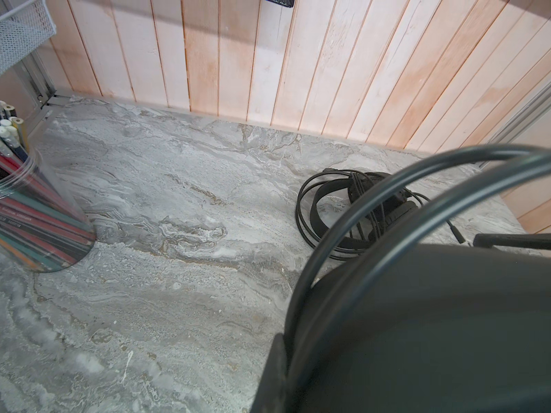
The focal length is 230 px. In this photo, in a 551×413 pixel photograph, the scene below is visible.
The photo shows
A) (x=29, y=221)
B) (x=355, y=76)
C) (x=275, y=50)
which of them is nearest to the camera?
(x=29, y=221)

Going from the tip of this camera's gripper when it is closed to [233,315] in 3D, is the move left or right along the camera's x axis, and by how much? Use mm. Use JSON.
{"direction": "left", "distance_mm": 64}

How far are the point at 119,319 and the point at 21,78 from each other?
1.655ft

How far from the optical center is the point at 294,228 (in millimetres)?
433

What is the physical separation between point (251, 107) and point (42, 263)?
1.559 feet

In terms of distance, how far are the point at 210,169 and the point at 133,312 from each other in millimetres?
262

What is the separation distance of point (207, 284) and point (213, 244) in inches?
2.40

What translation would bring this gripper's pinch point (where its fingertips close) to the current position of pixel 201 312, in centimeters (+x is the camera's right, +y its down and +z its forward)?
(-10.7, 8.4, 23.2)

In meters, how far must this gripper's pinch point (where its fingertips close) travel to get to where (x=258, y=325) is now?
0.26

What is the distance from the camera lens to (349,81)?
558 mm

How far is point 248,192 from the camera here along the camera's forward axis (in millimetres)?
458

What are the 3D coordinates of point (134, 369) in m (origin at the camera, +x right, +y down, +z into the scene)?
(-0.164, 0.179, 0.278)

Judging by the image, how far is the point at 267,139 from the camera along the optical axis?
56.2 cm

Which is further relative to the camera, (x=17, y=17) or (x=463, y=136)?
(x=463, y=136)

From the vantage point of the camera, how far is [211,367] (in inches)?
11.45

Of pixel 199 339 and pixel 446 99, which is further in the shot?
pixel 446 99

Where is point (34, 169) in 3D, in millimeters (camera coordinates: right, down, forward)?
(-237, -34, 247)

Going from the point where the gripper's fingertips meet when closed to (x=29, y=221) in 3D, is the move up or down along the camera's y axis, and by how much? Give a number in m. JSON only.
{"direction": "up", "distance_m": 0.039}

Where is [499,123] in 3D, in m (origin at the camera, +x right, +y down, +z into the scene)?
(0.677, -0.233, 0.659)

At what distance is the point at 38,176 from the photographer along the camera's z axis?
254mm

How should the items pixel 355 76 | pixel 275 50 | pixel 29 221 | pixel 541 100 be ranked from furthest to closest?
pixel 541 100, pixel 355 76, pixel 275 50, pixel 29 221

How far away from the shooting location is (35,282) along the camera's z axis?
312 millimetres

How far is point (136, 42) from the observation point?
1.604 feet

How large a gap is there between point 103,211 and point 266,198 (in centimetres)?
26.4

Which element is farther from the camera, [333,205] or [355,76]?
[355,76]

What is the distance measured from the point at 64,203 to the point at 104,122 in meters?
0.26

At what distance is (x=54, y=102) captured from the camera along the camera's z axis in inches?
20.06
